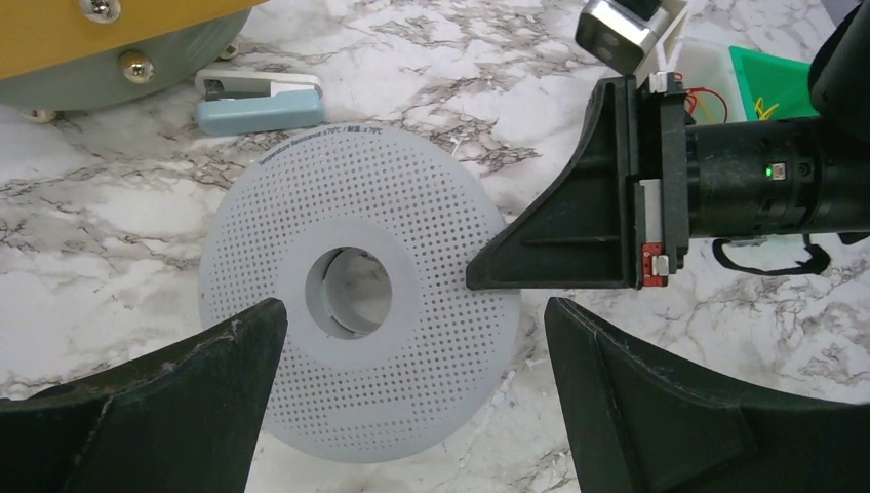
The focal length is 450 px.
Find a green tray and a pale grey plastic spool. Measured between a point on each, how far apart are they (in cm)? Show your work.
Green tray: pixel (772, 76), depth ≈ 48.7 cm
Pale grey plastic spool: pixel (354, 187), depth ≈ 25.3 cm
Offset in the image plane ≈ 44.6 cm
Depth offset = 48.7 - 25.3 = 23.4 cm
Straight-line distance = √(offset in the image plane² + depth offset²) = √(44.6² + 23.4²) = 50.4 cm
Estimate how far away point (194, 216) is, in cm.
36.0
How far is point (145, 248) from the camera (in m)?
0.343
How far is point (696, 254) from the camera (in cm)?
46.3
